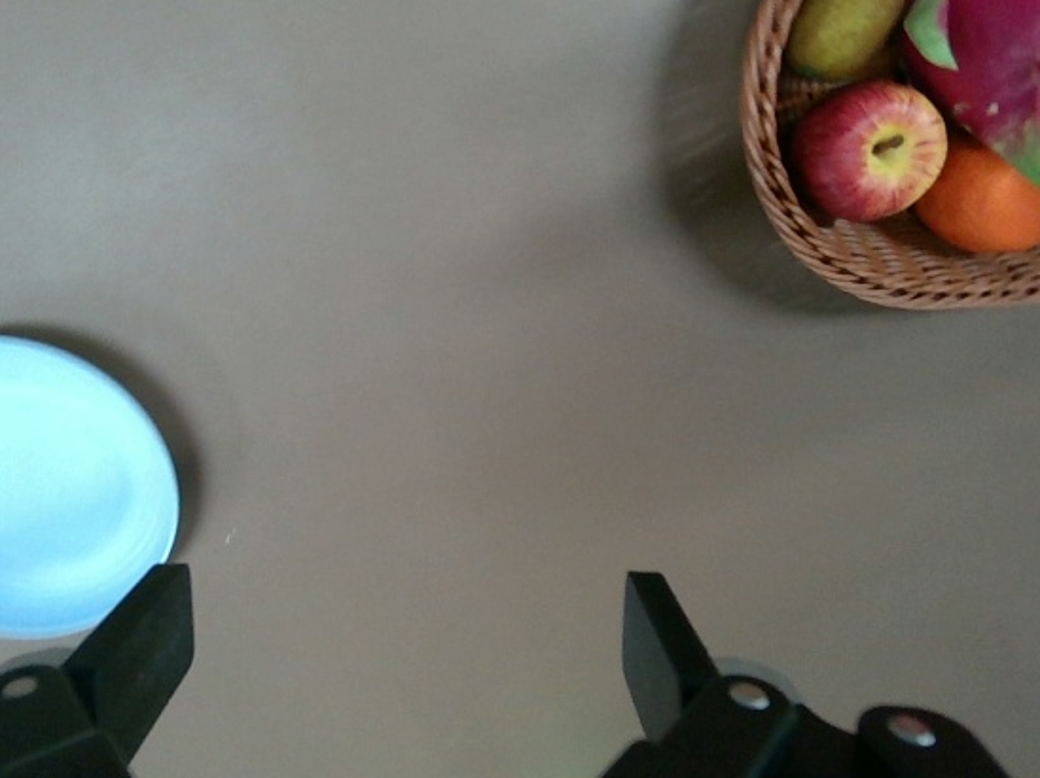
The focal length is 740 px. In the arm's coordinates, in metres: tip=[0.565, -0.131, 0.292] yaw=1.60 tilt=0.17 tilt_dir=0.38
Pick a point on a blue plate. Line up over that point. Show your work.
Blue plate: pixel (14, 489)
Spot straight below the gripper: (408, 319)
Error right in the image ≈ -0.252 m
Error up in the image ≈ -0.101 m
Image right, in the arm's axes = (cos(yaw), sin(yaw)) = (cos(1.60), sin(1.60)) = (-0.029, 1.000)
Image up, in the arm's axes = (-sin(yaw), cos(yaw)) = (-1.000, -0.029)
Move = error right × image right + error up × image up = -0.252 × (-0.029, 1.000) + (-0.101) × (-1.000, -0.029) = (0.108, -0.249) m
Goal = tip + move = (0.565, -0.131) + (0.108, -0.249) = (0.673, -0.380) m
Distance to move = √(0.108² + (-0.249)²) = 0.271 m
Lined up to begin with (within 0.02 m)? 0.271 ≥ 0.02, so no
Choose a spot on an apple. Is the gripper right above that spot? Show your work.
Apple: pixel (868, 148)
Spot straight below the gripper: (408, 319)
Error right in the image ≈ 0.234 m
Error up in the image ≈ 0.098 m
Image right, in the arm's axes = (cos(yaw), sin(yaw)) = (cos(1.60), sin(1.60)) = (-0.029, 1.000)
Image up, in the arm's axes = (-sin(yaw), cos(yaw)) = (-1.000, -0.029)
Move = error right × image right + error up × image up = 0.234 × (-0.029, 1.000) + 0.098 × (-1.000, -0.029) = (-0.105, 0.231) m
Goal = tip + move = (0.565, -0.131) + (-0.105, 0.231) = (0.460, 0.100) m
Distance to move = √((-0.105)² + 0.231²) = 0.254 m
Lined up (within 0.02 m)? 0.254 ≥ 0.02, so no
